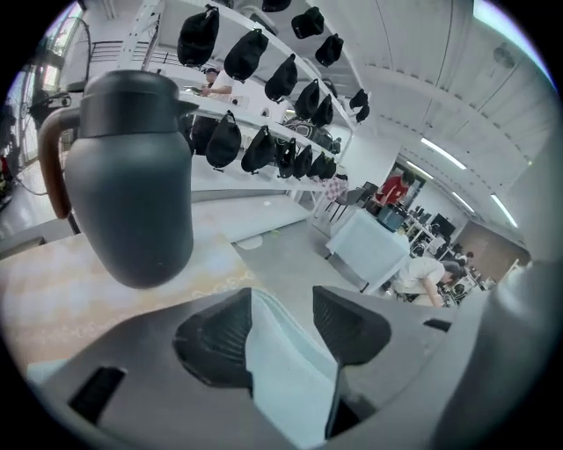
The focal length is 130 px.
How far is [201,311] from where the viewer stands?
60 millimetres

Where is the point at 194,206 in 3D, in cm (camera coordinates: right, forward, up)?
(-84.1, 113.6, 16.0)

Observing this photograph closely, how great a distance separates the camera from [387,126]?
280.2 cm

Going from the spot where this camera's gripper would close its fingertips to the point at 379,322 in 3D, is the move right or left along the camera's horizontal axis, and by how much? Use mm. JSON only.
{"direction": "right", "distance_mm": 40}

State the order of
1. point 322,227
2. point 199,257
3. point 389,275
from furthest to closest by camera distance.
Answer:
point 322,227 → point 389,275 → point 199,257

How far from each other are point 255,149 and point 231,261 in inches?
24.45

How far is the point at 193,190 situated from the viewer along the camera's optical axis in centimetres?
57.9

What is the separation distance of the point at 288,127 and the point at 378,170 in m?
4.427

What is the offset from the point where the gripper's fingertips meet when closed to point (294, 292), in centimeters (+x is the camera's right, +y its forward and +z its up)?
(8.8, 89.9, -51.6)

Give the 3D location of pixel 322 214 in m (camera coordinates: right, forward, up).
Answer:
(0.807, 2.617, 0.177)

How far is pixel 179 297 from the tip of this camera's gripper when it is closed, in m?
0.144

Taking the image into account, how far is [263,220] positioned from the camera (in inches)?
54.32

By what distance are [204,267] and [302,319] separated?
0.956m

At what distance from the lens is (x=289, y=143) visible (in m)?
0.810

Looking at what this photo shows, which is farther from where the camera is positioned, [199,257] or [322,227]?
[322,227]

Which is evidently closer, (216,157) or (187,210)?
(187,210)

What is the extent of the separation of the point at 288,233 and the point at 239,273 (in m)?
1.459

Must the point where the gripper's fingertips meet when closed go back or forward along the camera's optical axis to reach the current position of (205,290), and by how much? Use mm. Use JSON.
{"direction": "forward", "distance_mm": 42}

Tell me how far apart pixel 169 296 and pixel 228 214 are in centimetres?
117.8

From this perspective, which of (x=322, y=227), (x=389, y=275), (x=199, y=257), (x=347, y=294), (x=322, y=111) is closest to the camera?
(x=347, y=294)

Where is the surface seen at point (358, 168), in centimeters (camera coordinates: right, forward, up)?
(282.4, 434.8, 203.0)

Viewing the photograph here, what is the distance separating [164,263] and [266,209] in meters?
1.470

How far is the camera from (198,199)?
3.929 feet

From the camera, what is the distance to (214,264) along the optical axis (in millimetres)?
188

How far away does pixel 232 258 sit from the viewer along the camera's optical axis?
21.1 centimetres

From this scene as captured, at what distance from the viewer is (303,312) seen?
0.887 m

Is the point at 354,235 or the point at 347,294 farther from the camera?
the point at 354,235
